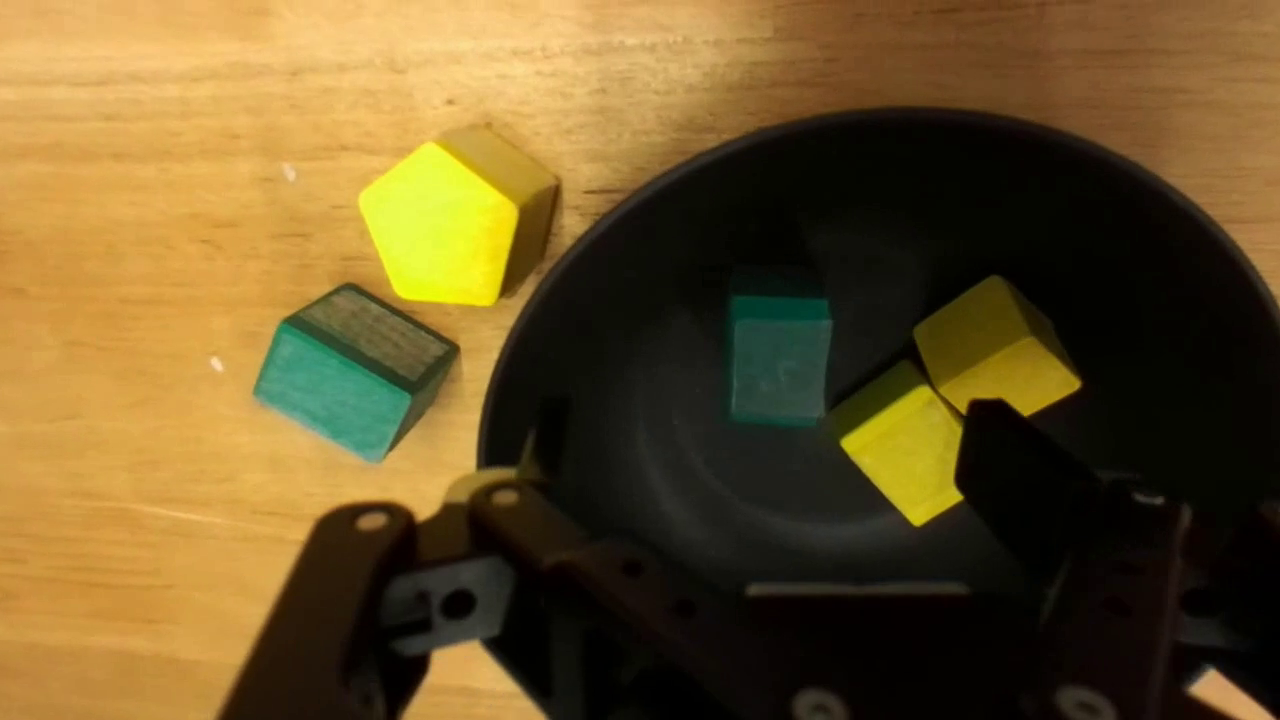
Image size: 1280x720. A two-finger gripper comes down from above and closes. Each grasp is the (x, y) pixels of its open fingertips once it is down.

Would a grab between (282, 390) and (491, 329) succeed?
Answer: Yes

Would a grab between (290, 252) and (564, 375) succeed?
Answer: No

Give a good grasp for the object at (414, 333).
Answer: [[246, 296], [511, 417]]

